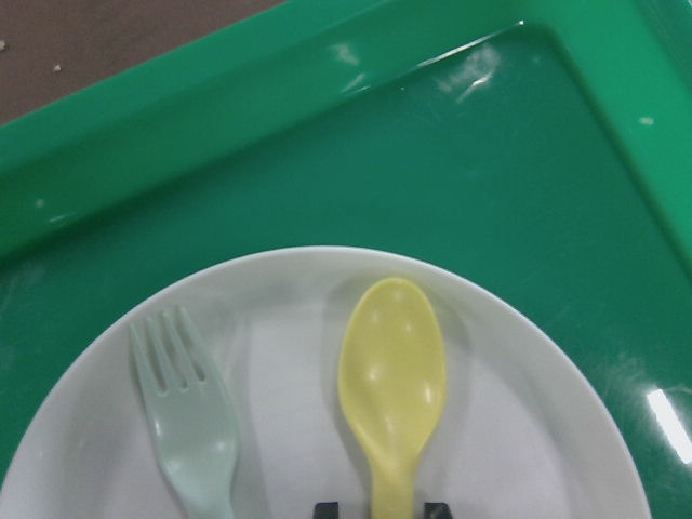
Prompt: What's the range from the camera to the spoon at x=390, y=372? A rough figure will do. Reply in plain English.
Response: Close to 151 mm.

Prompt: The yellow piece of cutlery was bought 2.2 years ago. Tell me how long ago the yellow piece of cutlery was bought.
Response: It was bought 2.2 years ago.

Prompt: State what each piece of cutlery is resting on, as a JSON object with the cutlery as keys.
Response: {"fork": "plate", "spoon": "plate"}

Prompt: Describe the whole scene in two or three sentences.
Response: A round white plate sits in a shiny green tray, with a pale green fork and a yellow spoon lying on it. The tray rests on a brown surface, part of which shows at the top left. Two small dark tips, probably the gripper's, poke in at the bottom edge on either side of the spoon's handle.

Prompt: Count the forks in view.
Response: One fork

